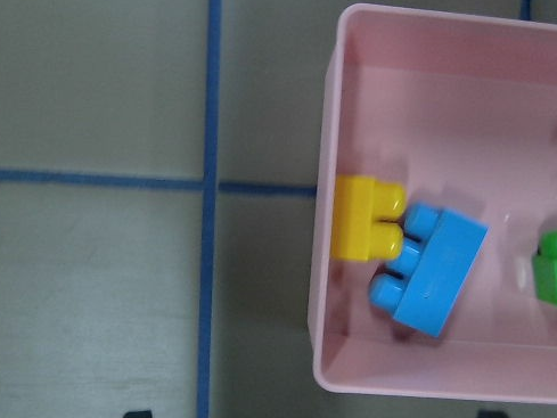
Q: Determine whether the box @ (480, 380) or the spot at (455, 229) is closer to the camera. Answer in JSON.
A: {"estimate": "box @ (480, 380)"}
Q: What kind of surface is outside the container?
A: A grey surface with blue lines
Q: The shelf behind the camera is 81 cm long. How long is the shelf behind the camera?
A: The shelf behind the camera is 81 cm long.
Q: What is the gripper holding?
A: Nothing
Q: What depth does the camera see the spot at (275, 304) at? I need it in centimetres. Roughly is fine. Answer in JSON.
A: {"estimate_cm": 43}
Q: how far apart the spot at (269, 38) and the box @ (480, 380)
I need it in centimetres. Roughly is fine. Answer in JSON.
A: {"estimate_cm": 30}
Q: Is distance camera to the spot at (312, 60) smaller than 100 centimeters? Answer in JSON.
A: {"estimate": true}
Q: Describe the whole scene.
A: A pink open container sits on a grey surface marked with crossing blue lines. Inside it are a yellow toy block and a blue toy block close together, with part of a green one at the right edge of the photo.
